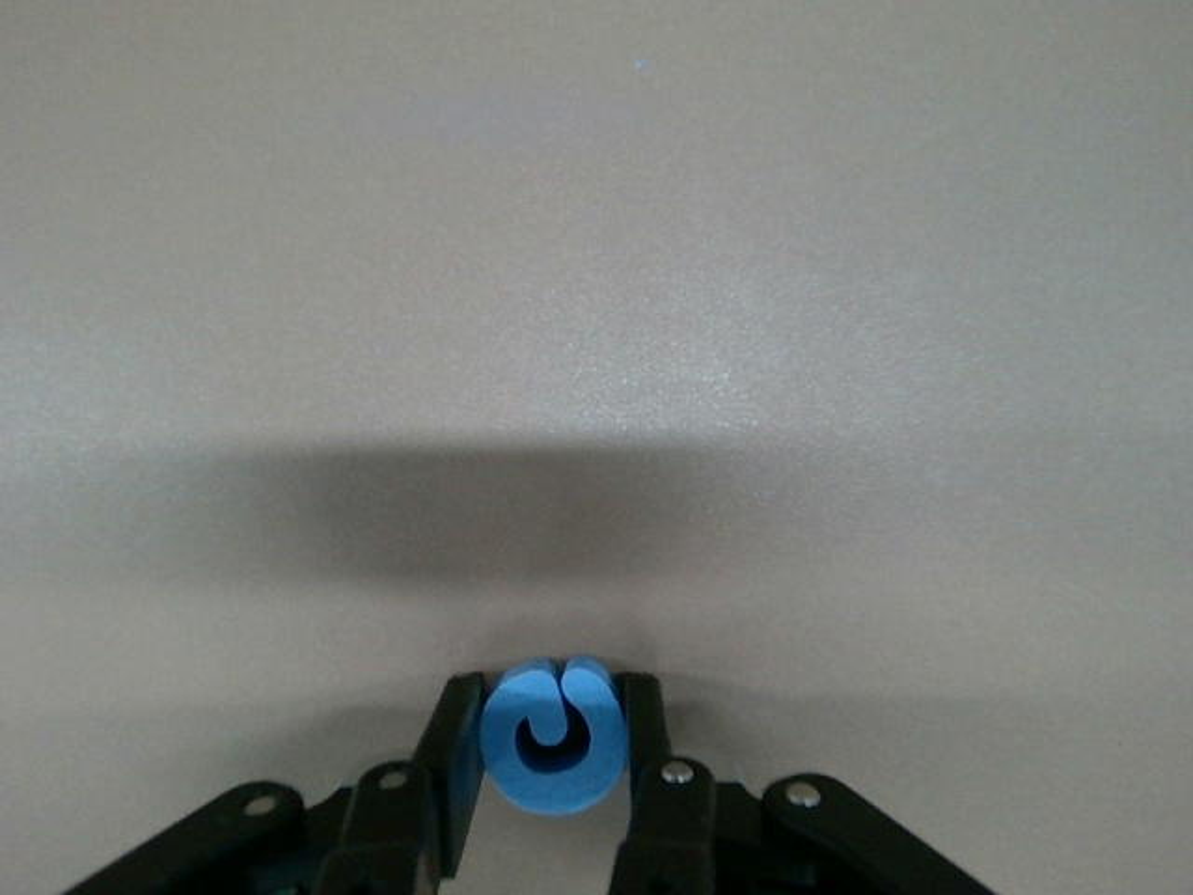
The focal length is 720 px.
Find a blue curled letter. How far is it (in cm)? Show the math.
Location: (550, 739)
Opposite edges: (549, 660), (558, 814)
Size in pixels = √((558 − 549)² + (814 − 660)²) = 154 px
True size ≈ 3.1 cm
Distance from the camera = focal length × true size ÷ size in pixels = 720 × 3.1 ÷ 154 = 14.5 cm
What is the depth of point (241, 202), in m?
0.16
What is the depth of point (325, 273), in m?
0.16
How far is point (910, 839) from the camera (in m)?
0.10
